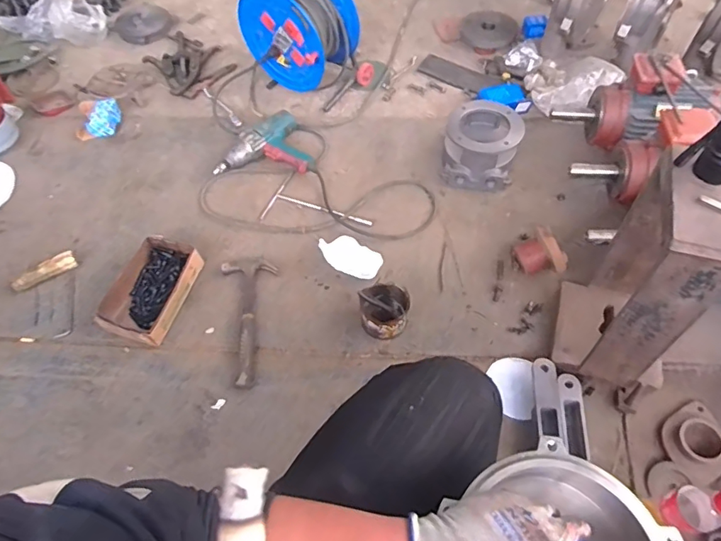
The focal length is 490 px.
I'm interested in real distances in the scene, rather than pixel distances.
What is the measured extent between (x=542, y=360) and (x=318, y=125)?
2.965 feet

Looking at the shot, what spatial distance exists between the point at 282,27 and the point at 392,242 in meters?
0.688

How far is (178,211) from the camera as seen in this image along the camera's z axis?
4.190ft

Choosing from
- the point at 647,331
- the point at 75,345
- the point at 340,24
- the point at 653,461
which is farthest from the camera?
the point at 340,24

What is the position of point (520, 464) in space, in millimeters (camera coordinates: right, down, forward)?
(158, 191, 480)

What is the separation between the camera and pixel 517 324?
1.052 meters

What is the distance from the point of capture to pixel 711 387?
960 millimetres

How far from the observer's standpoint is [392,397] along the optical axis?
1.887 feet

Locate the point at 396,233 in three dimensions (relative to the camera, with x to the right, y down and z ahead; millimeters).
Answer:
(90, -91, 1212)

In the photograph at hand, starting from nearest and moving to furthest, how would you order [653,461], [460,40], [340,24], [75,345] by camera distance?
[653,461], [75,345], [340,24], [460,40]

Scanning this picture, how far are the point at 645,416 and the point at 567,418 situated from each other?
0.528 ft

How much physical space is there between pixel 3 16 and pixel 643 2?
2.034 m

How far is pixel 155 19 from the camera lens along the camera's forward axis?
171.4 centimetres

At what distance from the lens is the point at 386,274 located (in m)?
1.145

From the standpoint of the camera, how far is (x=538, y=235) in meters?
1.064

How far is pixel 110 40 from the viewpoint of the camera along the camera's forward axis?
5.506 ft

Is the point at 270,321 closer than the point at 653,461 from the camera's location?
No

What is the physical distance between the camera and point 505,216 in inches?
48.04

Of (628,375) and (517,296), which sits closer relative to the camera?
(628,375)

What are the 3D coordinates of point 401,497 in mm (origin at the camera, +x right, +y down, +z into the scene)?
(42, 232, 499)

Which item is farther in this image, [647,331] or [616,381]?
[616,381]

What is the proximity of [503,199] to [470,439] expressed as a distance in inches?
32.64

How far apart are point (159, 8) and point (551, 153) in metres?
1.494
